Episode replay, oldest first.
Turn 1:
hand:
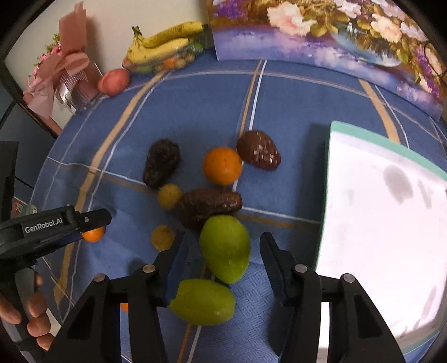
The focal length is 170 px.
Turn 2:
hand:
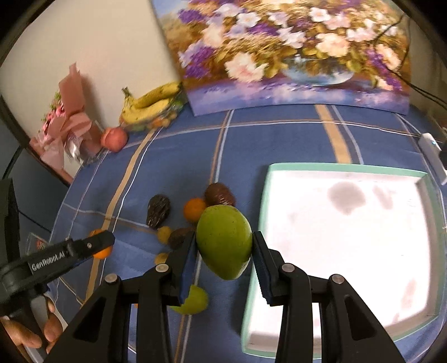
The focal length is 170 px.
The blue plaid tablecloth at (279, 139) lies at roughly 27.2 cm from the camera.
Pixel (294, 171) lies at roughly 21.7 cm from the camera.
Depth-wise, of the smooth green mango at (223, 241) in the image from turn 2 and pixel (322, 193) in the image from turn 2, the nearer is the smooth green mango at (223, 241) in the image from turn 2.
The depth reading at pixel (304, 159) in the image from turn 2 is 23.6 cm.
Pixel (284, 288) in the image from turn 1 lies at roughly 6.3 cm from the camera.
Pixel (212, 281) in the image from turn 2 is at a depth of 19.2 cm.
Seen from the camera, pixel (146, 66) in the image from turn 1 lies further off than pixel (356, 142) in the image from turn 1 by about 15.3 cm.
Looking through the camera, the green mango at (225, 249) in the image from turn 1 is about 11.4 cm away.
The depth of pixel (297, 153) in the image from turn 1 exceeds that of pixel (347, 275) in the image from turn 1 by 10.1 cm.
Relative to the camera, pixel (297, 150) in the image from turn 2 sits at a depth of 24.8 cm.
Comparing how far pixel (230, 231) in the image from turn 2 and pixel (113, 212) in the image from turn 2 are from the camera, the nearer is pixel (230, 231) in the image from turn 2.
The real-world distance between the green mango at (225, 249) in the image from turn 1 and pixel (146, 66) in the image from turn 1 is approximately 41.7 cm.
